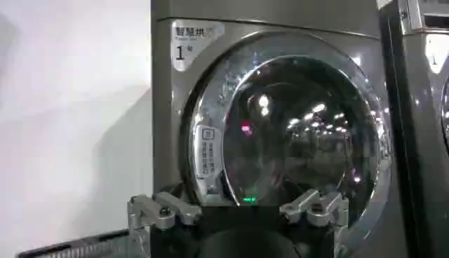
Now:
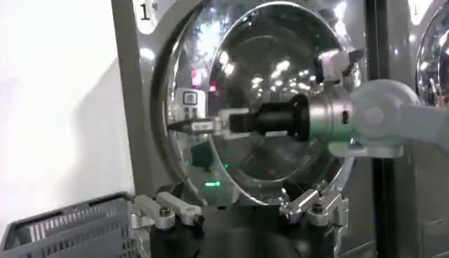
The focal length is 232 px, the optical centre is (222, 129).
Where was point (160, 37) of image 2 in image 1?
[192, 76]
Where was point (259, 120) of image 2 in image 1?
moved
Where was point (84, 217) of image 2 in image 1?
[93, 252]
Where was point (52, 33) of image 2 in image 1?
[90, 71]
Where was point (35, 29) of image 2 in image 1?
[76, 68]
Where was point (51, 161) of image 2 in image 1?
[68, 190]
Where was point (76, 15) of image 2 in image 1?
[112, 57]
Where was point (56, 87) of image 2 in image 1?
[85, 120]
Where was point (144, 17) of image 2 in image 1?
[180, 57]
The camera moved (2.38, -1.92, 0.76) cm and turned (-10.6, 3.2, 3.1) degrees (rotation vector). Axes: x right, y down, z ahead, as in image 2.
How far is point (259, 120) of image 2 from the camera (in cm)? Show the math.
Match in image 1: it moved, so can't triangulate
Depth ≈ 30.9 cm
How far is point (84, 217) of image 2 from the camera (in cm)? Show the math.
Match in image 1: (93, 252)
Lens distortion: small
Corrected for the turn = (93, 252) rotated by (10.6, -3.2, -3.1) degrees = (92, 211)
Disparity in x = 92 - 84 = 8 px, too small to triangulate
Depth ≈ 103.4 cm
